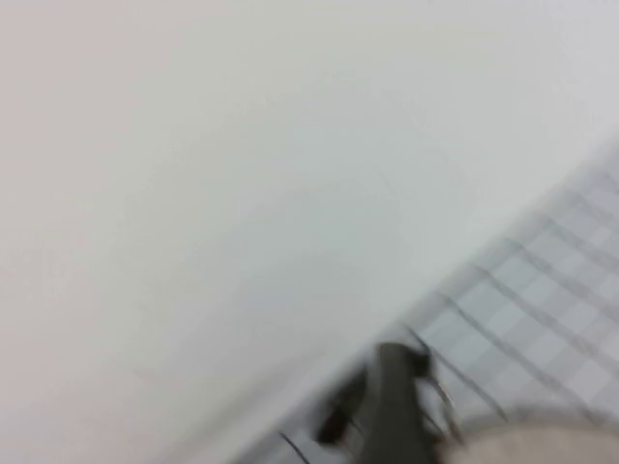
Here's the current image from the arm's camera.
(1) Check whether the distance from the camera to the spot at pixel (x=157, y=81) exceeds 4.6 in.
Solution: yes
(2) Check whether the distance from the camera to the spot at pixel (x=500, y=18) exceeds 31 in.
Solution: no
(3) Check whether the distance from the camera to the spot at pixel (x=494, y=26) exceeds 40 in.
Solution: no
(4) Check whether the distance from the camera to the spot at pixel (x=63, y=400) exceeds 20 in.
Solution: no
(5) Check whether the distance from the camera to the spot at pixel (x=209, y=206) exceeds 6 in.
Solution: yes
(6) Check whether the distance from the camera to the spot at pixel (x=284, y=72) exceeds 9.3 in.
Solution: yes
